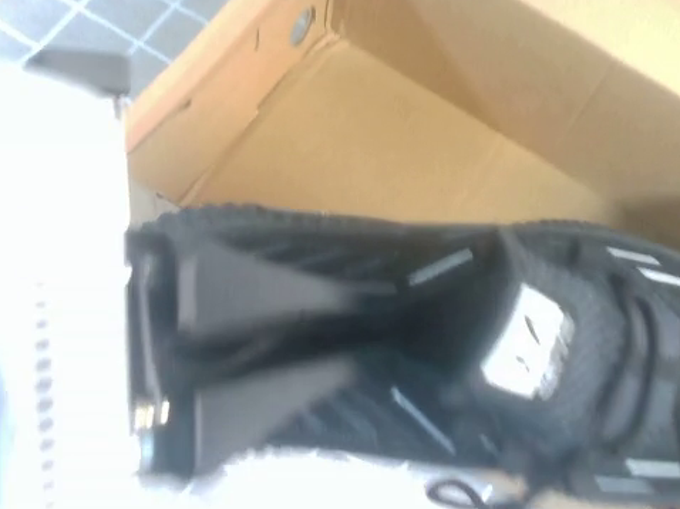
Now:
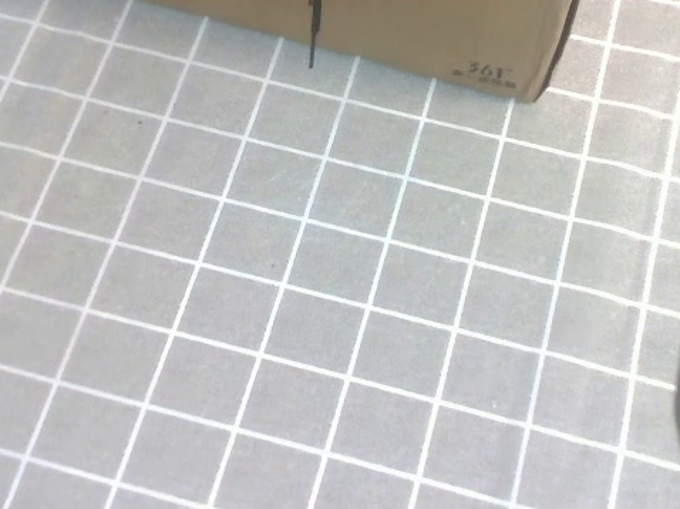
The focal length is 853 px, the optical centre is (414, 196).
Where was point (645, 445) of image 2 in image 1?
out of view
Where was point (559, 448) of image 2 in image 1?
out of view
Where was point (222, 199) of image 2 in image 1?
out of view
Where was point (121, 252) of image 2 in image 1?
out of view
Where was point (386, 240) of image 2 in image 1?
out of view
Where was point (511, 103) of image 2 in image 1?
out of view
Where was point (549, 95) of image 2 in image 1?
out of view
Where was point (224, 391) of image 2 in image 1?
out of view
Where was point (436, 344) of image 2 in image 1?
out of view
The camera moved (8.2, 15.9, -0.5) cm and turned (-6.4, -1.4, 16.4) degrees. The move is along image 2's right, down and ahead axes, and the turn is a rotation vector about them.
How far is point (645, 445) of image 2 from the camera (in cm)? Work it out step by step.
In image 1: out of view, so can't triangulate
Depth ≈ 43.9 cm
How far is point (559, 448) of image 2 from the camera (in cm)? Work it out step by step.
In image 1: out of view, so can't triangulate
Depth ≈ 43.8 cm
